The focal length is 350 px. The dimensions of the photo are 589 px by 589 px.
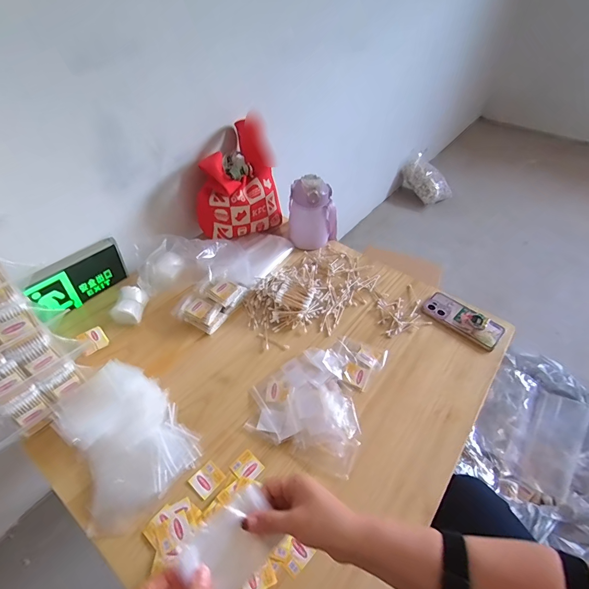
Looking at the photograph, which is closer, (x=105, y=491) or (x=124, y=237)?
(x=105, y=491)

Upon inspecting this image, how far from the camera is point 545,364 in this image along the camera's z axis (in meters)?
1.10

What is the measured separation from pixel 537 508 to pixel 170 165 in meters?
1.23

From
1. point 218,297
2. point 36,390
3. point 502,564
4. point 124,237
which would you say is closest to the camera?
point 502,564

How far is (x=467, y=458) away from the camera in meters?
0.95

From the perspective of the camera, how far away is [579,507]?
0.85 meters

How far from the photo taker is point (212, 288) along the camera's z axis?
0.74 m

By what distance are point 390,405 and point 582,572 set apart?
0.33 m

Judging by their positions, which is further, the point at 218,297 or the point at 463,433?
the point at 218,297

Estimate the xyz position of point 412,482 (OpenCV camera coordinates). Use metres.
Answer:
(0.180, 0.287, 0.537)

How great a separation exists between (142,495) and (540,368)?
1124 mm

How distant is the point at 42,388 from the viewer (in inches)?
21.73

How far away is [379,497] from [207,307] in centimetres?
45.6

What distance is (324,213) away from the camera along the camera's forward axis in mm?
859

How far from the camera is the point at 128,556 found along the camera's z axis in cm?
47.7

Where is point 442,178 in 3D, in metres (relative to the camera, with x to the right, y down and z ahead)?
(0.881, -0.691, 2.101)

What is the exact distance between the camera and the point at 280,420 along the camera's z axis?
587 mm

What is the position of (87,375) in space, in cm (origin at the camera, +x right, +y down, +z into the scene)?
(-35.7, 14.0, 60.6)

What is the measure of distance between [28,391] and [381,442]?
557 millimetres

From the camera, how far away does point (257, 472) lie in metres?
0.54

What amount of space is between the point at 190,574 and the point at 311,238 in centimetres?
69.2

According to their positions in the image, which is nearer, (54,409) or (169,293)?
(54,409)

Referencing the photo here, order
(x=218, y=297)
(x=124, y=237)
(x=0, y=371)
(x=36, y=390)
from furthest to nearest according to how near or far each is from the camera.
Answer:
(x=124, y=237)
(x=218, y=297)
(x=36, y=390)
(x=0, y=371)
